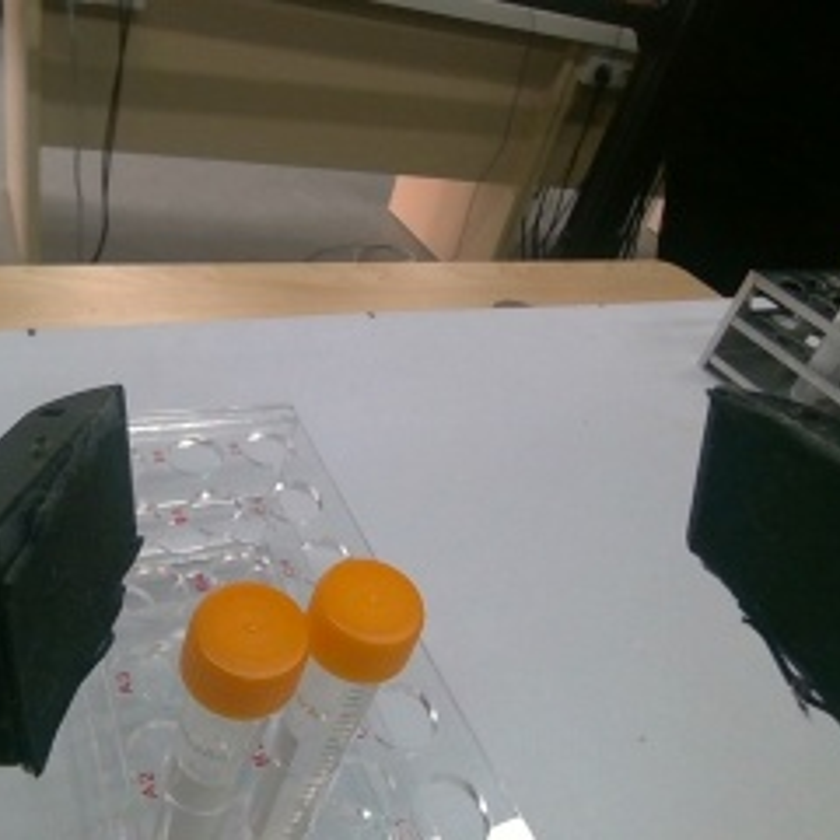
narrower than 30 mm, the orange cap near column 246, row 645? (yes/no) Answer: Yes.
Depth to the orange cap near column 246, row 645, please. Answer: 125 mm.
